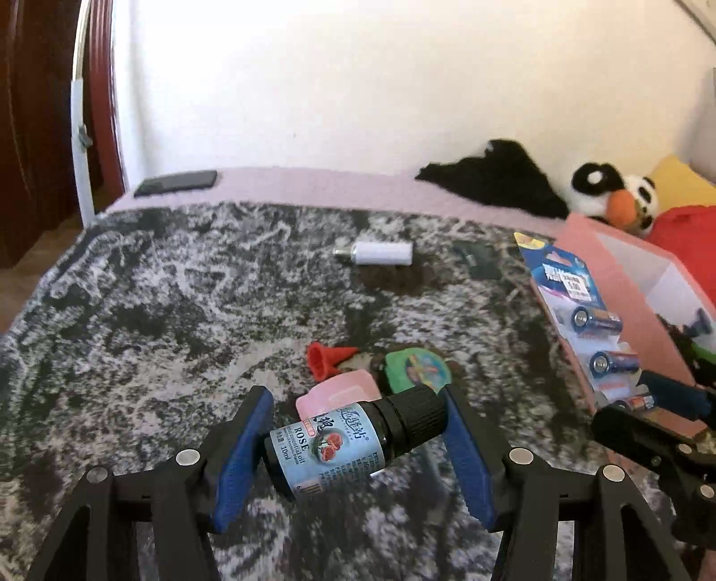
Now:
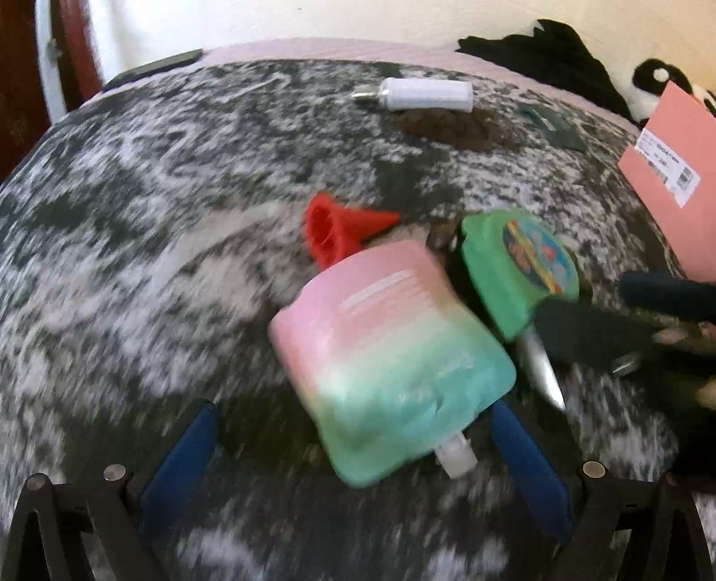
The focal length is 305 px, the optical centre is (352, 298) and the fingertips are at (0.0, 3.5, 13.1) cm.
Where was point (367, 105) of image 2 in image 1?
[342, 260]
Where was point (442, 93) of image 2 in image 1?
[392, 254]
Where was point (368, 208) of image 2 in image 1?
[340, 343]
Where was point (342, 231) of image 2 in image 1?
[326, 361]
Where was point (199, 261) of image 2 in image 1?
[252, 371]
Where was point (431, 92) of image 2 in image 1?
[384, 253]
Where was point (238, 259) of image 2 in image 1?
[273, 371]
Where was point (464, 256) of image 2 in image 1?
[386, 373]
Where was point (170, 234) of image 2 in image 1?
[231, 353]
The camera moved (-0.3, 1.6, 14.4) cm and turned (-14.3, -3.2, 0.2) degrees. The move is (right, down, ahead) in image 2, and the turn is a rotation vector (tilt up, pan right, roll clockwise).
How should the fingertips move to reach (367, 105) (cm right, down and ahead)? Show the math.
Same point in image 1: (342, 260)
Lens distortion: too large to triangulate
Estimated depth: about 21.2 cm
Right of the camera: about 1.3 cm
Down from the camera: about -15.7 cm
Offset = (right, down, depth) - fingertips = (1.3, -15.7, 21.2) - (0.0, 3.5, 13.1) = (1.3, -19.2, 8.1) cm
Between the fingers? no
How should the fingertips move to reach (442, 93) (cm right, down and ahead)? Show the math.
Same point in image 1: (392, 254)
Lens distortion: too large to triangulate
Estimated depth: about 18.8 cm
Right of the camera: about 7.0 cm
Down from the camera: about -15.7 cm
Offset = (right, down, depth) - fingertips = (7.0, -15.7, 18.8) - (0.0, 3.5, 13.1) = (7.0, -19.2, 5.7) cm
Between the fingers? no
